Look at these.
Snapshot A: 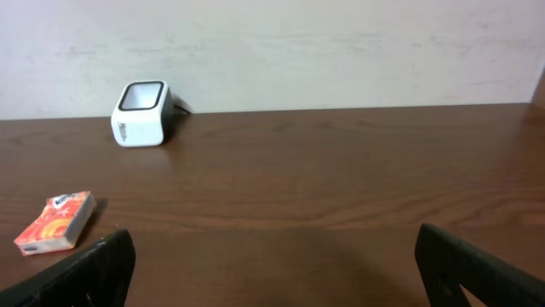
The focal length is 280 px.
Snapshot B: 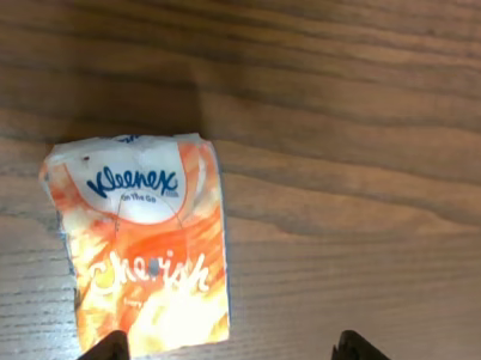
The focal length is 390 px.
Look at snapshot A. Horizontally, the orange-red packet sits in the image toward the left.
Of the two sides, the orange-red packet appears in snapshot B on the left.
